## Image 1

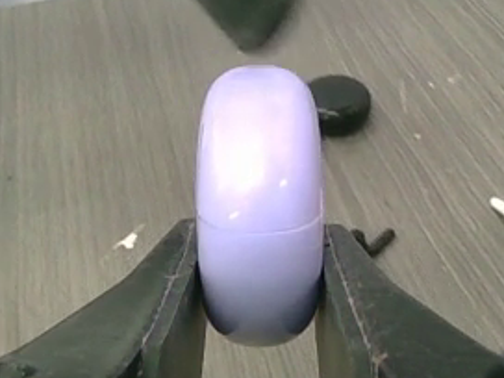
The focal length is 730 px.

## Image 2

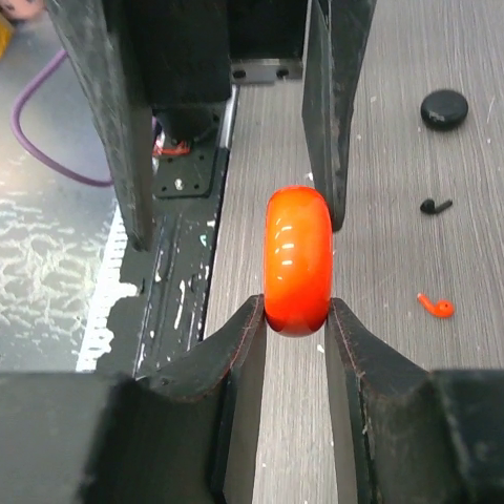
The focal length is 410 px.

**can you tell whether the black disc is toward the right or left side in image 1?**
right

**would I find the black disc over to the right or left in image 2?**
right

